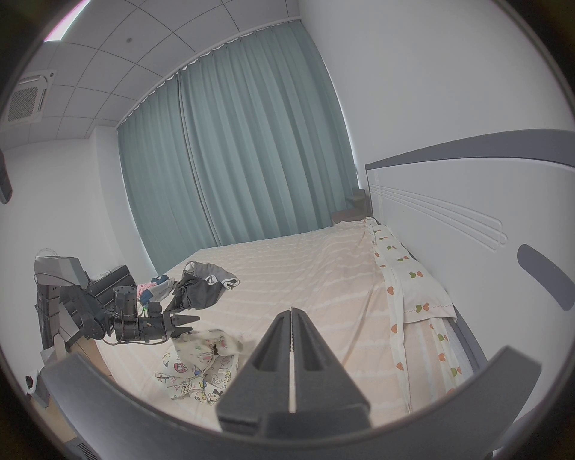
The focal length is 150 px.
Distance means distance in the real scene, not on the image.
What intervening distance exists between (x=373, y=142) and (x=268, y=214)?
120.6 centimetres

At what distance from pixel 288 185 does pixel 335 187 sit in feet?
1.624

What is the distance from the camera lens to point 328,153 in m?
1.446

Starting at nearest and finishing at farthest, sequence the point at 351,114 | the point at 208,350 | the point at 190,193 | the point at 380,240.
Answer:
the point at 208,350 → the point at 380,240 → the point at 351,114 → the point at 190,193

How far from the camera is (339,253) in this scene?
2.158 ft

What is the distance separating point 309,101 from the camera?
1286 mm

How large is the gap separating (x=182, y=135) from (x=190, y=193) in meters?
0.733

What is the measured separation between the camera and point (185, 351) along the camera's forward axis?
282mm

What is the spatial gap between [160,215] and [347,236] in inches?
95.62

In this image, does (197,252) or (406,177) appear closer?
(406,177)

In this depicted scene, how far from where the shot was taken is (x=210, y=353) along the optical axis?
32.5 centimetres

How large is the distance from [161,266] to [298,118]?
295.2 centimetres

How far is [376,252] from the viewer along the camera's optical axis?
0.565 m

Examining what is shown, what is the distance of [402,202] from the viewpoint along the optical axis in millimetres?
586

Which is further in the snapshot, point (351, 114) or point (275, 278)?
point (351, 114)

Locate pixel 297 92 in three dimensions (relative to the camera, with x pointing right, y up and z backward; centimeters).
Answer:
(10.7, 139.8, -126.3)

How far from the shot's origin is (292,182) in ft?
5.077

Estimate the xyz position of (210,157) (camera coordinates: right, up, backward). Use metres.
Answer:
(-0.870, 0.824, -1.546)

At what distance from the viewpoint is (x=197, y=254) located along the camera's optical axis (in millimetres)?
1652

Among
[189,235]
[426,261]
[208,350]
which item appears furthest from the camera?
[189,235]

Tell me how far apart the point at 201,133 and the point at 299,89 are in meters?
1.176

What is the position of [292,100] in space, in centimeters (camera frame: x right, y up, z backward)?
(4.8, 131.7, -129.6)
